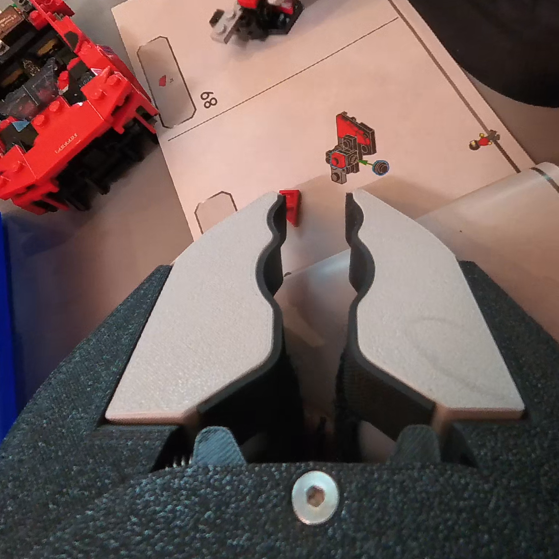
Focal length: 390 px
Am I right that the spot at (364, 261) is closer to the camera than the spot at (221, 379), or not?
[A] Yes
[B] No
B
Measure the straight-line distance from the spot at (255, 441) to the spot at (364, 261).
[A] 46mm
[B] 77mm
B
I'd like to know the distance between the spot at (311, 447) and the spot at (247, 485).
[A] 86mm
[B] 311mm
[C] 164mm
A
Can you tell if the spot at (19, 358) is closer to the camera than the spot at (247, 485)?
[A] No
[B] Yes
A
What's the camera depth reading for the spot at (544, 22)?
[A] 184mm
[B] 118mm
B
